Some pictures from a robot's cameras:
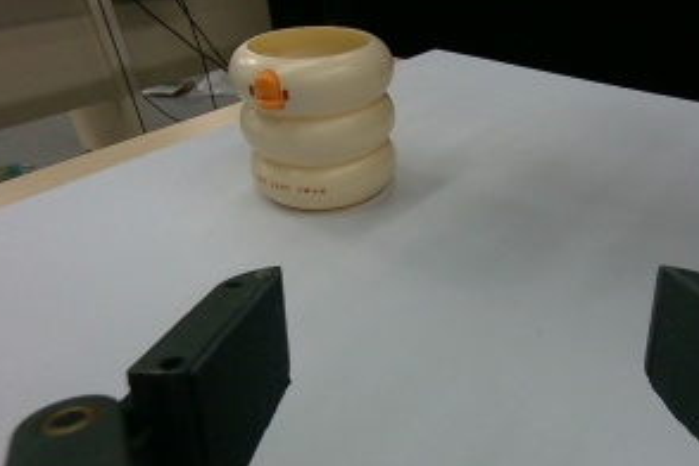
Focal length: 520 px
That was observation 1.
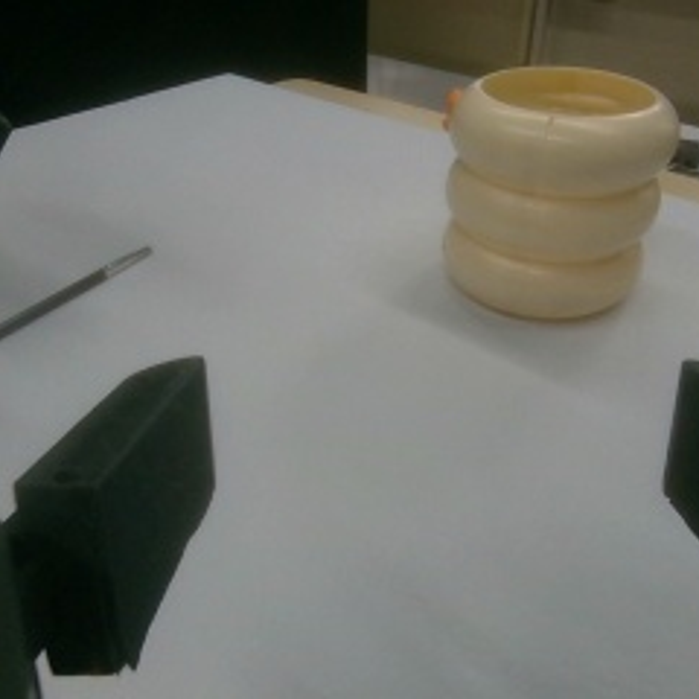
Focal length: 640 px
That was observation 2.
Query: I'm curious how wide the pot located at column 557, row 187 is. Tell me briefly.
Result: Around 9.8 centimetres across.
